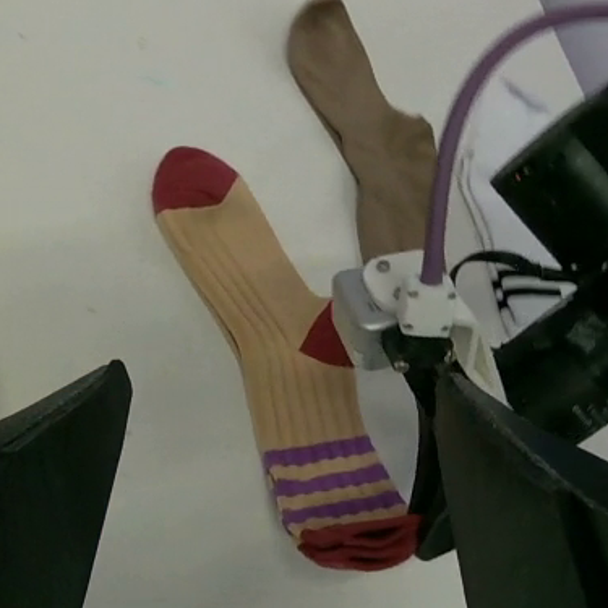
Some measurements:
(1) With y measured upward from the image's bottom edge, which of the brown sock seen at (385,143) or the tan sock seen at (338,500) comes first when sorting by y descending?
Solution: the brown sock
(2) Cutting away the image from the top down, is the tan sock seen at (338,500) gone before the brown sock seen at (385,143)?
Solution: no
